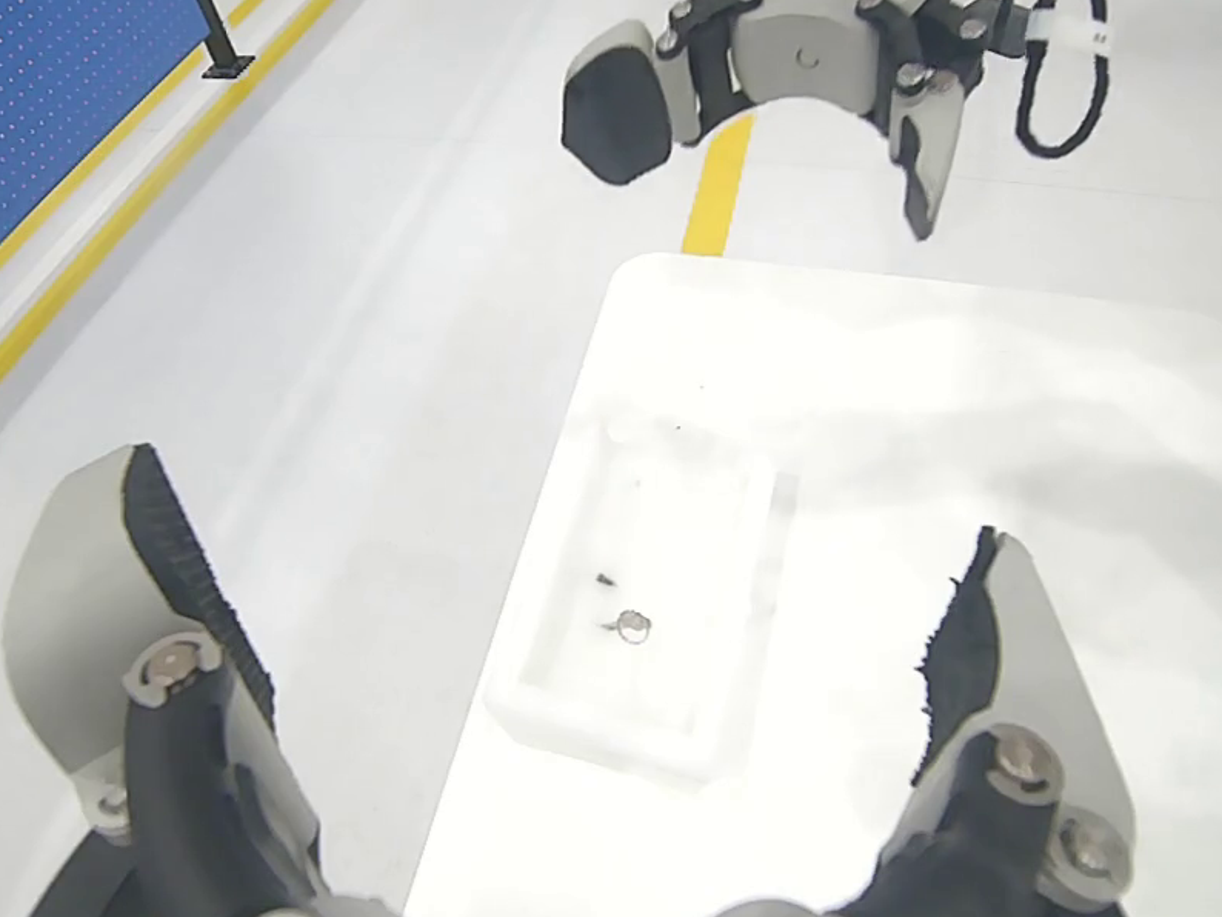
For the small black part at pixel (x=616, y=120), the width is 4.1 centimeters.
